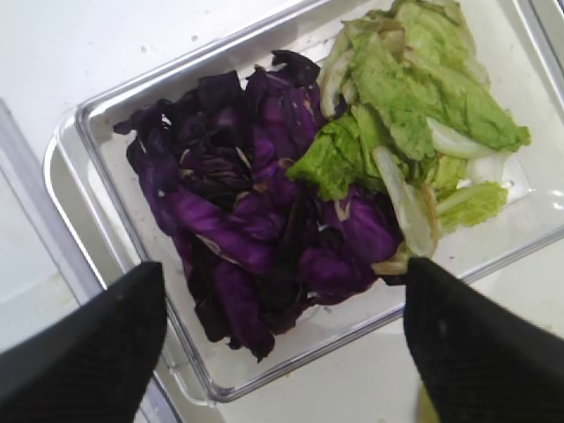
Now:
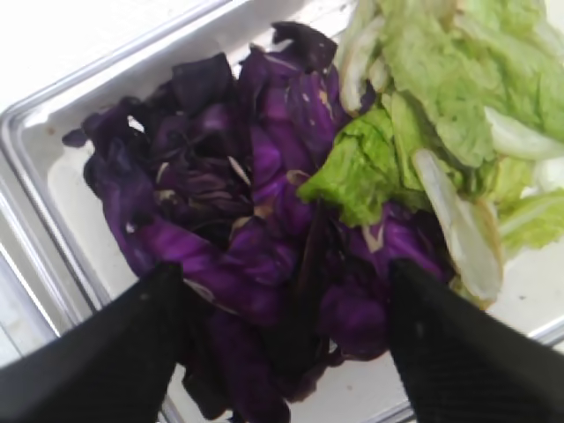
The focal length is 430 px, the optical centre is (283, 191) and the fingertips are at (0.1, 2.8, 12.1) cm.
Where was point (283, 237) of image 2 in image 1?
[274, 207]
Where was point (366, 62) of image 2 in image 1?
[340, 81]
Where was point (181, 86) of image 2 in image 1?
[203, 93]
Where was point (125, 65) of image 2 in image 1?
[164, 75]
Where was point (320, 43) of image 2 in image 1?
[307, 66]
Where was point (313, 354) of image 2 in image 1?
[294, 298]
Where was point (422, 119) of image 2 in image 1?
[379, 124]
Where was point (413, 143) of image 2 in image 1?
[373, 141]
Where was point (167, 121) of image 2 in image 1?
[190, 118]
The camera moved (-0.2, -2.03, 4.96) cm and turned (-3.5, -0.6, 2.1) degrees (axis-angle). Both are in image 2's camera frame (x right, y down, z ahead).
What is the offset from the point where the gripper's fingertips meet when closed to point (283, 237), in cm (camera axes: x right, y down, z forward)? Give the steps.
In image 1: (274, 207)
Lens distortion: small
Corrected for the turn = (274, 207) rotated by (3.5, 0.6, -2.1) degrees = (279, 181)
Shift in y = 181 - 237 = -56 px
Pixels from centre = 181 - 191 = -10 px
Depth = (focal length * move down - pixels from centre * move ahead) / shift = (430 * (-2.03) - (-10) * 4.96) / (-56) = (-872.9 - (-49.6)) / (-56) = -823.3 / (-56) = 14.7 cm
Right of the camera = (x - centre x) * depth / focal length = (283 - 283) * 14.7 / 430 = 0.0 cm
Down from the camera = (y - centre y) * depth / focal length = (237 - 191) * 14.7 / 430 = 1.6 cm
From the fingertips = (right, down, depth) - fingertips = (0.0, 1.6, 14.7) - (0.1, 2.8, 12.1) = (-0.1, -1.2, 2.6) cm
Is that point where the fingertips would close? no
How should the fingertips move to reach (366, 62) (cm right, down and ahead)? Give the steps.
In image 1: (340, 81)
Lens distortion: small
Corrected for the turn = (340, 81) rotated by (3.5, 0.6, -2.1) degrees = (341, 50)
Shift in x = 341 - 366 = -25 px
Pixels from centre = 341 - 283 = 58 px
Depth = (focal length * move right - pixels from centre * move ahead) / shift = (430 * (-0.2) - 58 * 4.96) / (-25) = (-86 - 287.68) / (-25) = -373.68 / (-25) = 14.9 cm
Right of the camera = (x - centre x) * depth / focal length = (366 - 283) * 14.9 / 430 = 2.9 cm
Down from the camera = (y - centre y) * depth / focal length = (62 - 191) * 14.9 / 430 = -4.5 cm
From the fingertips = (right, down, depth) - fingertips = (2.9, -4.5, 14.9) - (0.1, 2.8, 12.1) = (2.8, -7.3, 2.8) cm
Is that point where the fingertips would close? no
